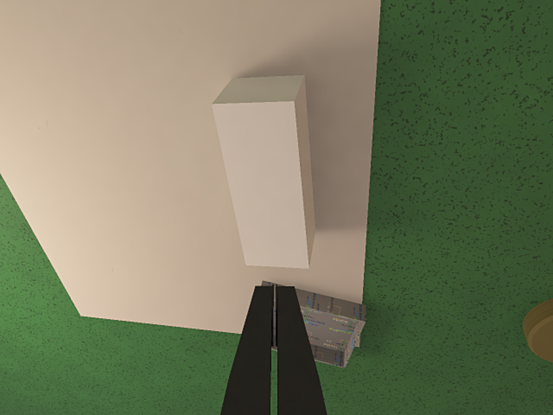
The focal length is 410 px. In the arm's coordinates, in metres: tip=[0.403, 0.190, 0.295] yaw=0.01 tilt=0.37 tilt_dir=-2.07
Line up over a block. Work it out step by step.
Block: pixel (269, 168)
Where the gripper would land: (322, 109)
Gap right in the image ≈ -0.034 m
Gap up in the image ≈ -0.028 m
Image right, in the arm's axes = (cos(yaw), sin(yaw)) = (cos(0.01), sin(0.01)) = (1.000, 0.010)
Image up, in the arm's axes = (-sin(yaw), cos(yaw)) = (-0.010, 1.000)
Move = gap right * image right + gap up * image up = -0.034 * (1.000, 0.010) + (-0.028) * (-0.010, 1.000) = (-0.034, -0.028) m
New position = tip + move = (0.403, 0.190) + (-0.034, -0.028) = (0.369, 0.162) m
Distance to move = sqrt((-0.034)^2 + (-0.028)^2) = 0.044 m
Lined up already (within 0.02 m)? 0.044 >= 0.02, so no
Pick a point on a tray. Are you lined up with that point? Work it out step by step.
Tray: pixel (327, 328)
Where the gripper would land: (322, 109)
Gap right in the image ≈ 0.029 m
Gap up in the image ≈ -0.284 m
Image right, in the arm's axes = (cos(yaw), sin(yaw)) = (cos(0.01), sin(0.01)) = (1.000, 0.010)
Image up, in the arm's axes = (-sin(yaw), cos(yaw)) = (-0.010, 1.000)
Move = gap right * image right + gap up * image up = 0.029 * (1.000, 0.010) + (-0.284) * (-0.010, 1.000) = (0.032, -0.284) m
New position = tip + move = (0.403, 0.190) + (0.032, -0.284) = (0.435, -0.094) m
Distance to move = sqrt(0.032^2 + (-0.284)^2) = 0.286 m
Lined up (within 0.02 m)? 0.286 >= 0.02, so no
